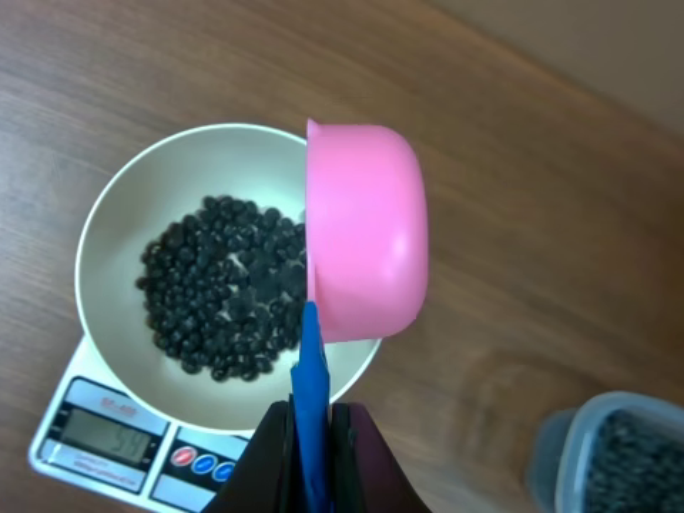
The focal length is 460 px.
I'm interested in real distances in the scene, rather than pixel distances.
How much distance lies between the spot at pixel column 188, row 204 and the spot at pixel column 505, row 111, point to point? Round it. Spell it out. -> Thirty-one centimetres
The spot at pixel column 106, row 466 closer than 60 centimetres to the lens? Yes or no? -> Yes
Tell me the distance from the viewpoint to the spot at pixel column 87, row 181. Round it. Spell it out. -> Thirty-three centimetres
How far away does the spot at pixel column 566, row 74 sit from the point where this was shot? Round it. Spell it out. -> Forty-seven centimetres
Distance between the spot at pixel column 2, row 184 and the spot at pixel column 566, row 74 please
Round it. Spell it out. -> Fifty centimetres
is the spot at pixel column 188, row 204 behind the spot at pixel column 505, row 111 depth-wise
Yes or no? -> No
Along the viewing direction, how far away is the spot at pixel column 2, row 184? Round it. Spell it out. -> Thirty-one centimetres
In this picture, how far from the camera is the spot at pixel column 683, row 435? Round it. Spell it out. -> Thirty-five centimetres
